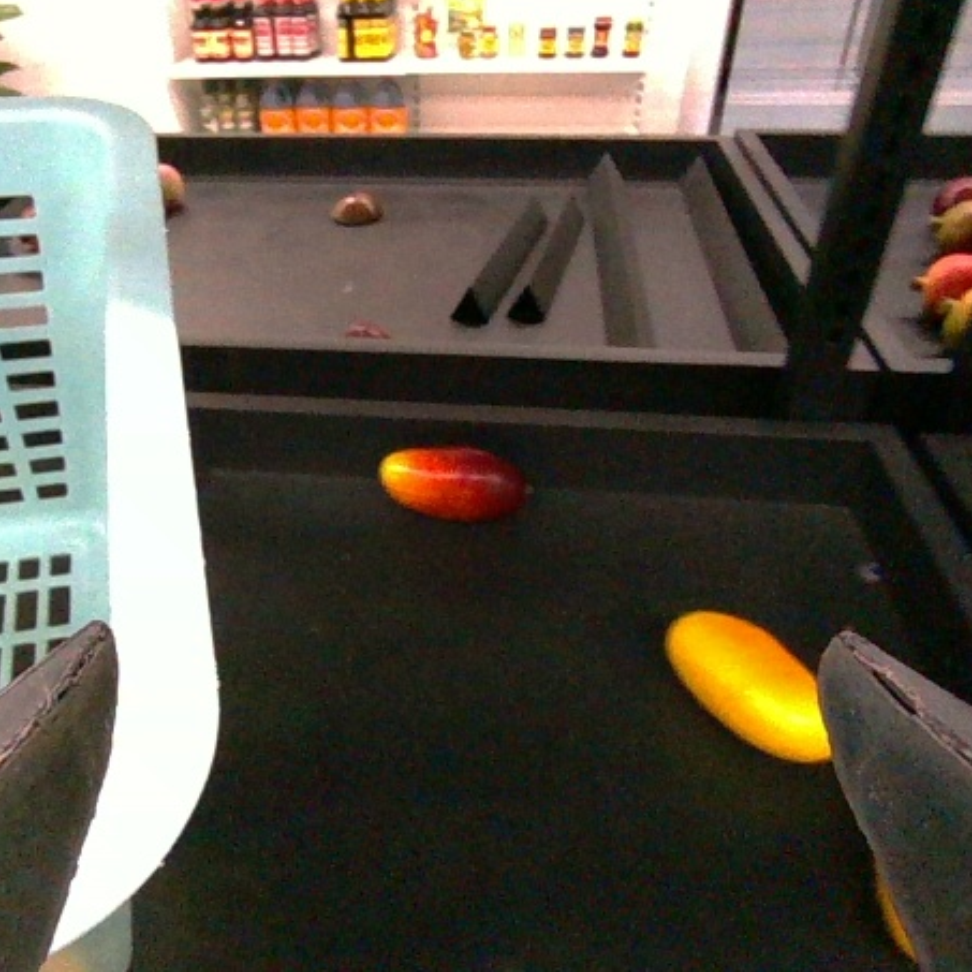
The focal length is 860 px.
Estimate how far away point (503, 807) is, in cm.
52.7
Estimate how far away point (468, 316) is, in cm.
102.3
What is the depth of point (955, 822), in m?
0.08
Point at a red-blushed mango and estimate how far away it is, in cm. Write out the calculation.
Location: (451, 481)
Opposite edges: (380, 484), (526, 484)
Span in pixels = 526 - 380 = 146 px
True span ~ 12.6 cm
Distance = focal length * true span / span in pixels = 860 * 12.6 / 146 = 74.2 cm
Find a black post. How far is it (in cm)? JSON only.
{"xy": [870, 157], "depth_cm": 63.9}
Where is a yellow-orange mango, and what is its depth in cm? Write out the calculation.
Location: (745, 683)
Opposite edges: (722, 725), (787, 648)
Span in pixels = sqrt((787 - 722)**2 + (725 - 648)**2) = 101 px
True span ~ 6.5 cm
Distance = focal length * true span / span in pixels = 860 * 6.5 / 101 = 55.3 cm
